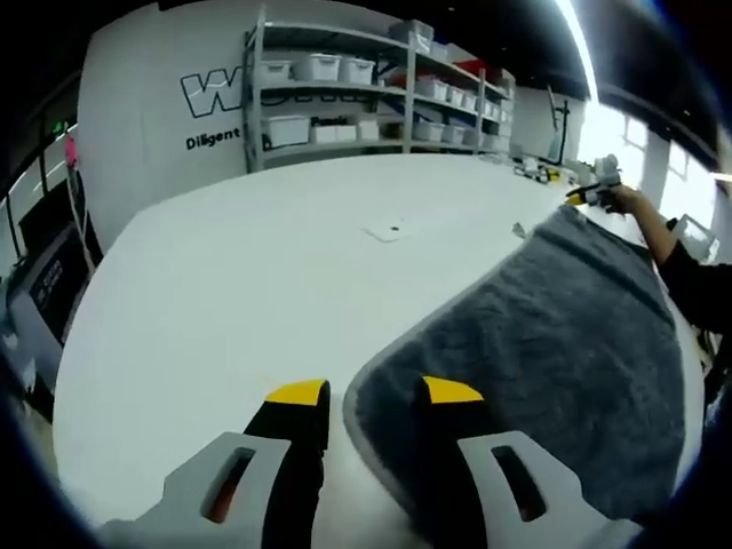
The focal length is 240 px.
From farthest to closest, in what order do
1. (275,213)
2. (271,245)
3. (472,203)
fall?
(472,203) → (275,213) → (271,245)

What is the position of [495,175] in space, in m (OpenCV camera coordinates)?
(0.469, -0.366, 0.766)

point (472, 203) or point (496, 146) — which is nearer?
point (472, 203)

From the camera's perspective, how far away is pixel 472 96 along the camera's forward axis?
255.3cm

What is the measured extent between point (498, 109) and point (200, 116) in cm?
421.7

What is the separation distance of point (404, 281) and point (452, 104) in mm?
3177

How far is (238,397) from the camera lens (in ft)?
0.394

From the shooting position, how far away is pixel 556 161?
1.410 meters

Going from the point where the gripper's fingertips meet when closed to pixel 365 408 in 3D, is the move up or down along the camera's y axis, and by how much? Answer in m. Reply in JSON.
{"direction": "down", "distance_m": 0.025}

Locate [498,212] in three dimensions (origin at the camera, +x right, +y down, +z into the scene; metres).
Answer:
(0.243, -0.117, 0.406)

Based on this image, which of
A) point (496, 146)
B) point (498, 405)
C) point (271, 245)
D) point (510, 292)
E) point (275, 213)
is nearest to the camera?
point (498, 405)

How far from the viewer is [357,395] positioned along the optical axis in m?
0.129

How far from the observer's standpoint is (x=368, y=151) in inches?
107.26

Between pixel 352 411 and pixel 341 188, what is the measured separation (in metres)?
0.437

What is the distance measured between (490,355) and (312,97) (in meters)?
2.728

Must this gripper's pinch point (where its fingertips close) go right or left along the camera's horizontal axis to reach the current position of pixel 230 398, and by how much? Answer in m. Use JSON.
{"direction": "left", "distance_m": 0.084}

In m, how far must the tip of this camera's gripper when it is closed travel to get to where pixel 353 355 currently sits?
0.032

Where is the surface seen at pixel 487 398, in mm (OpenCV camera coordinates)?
(71, 75, 120)

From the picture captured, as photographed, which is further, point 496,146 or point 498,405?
point 496,146

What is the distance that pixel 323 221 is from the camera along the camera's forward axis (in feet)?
1.094

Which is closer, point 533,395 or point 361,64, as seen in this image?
point 533,395

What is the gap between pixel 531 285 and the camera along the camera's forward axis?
8.45 inches

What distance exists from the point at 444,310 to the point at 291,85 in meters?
1.923

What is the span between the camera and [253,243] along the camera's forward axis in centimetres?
27.9

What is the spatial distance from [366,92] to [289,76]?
3.122 feet

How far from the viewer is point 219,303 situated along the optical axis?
0.188 metres

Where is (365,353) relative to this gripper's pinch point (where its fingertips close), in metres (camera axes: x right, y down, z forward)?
(-0.001, 0.003, 0.032)
